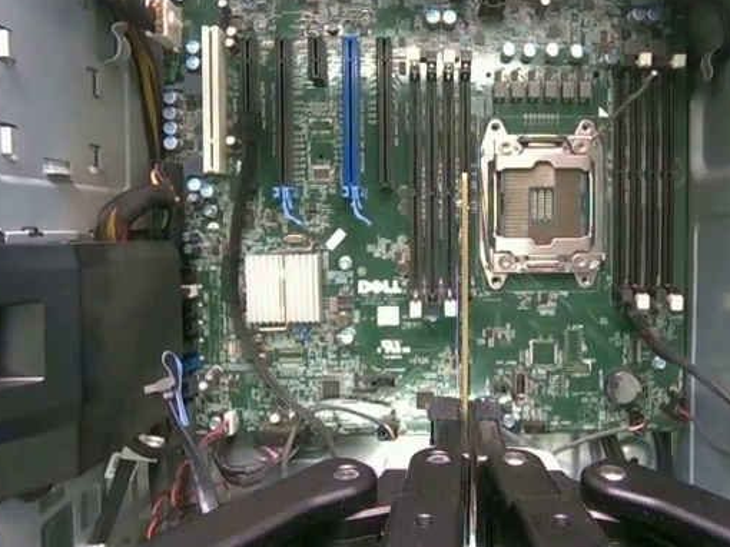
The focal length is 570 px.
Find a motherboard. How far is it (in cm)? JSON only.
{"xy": [527, 208], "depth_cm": 34.8}
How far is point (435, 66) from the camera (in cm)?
34.1
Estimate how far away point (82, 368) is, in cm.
23.5
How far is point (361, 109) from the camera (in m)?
0.35
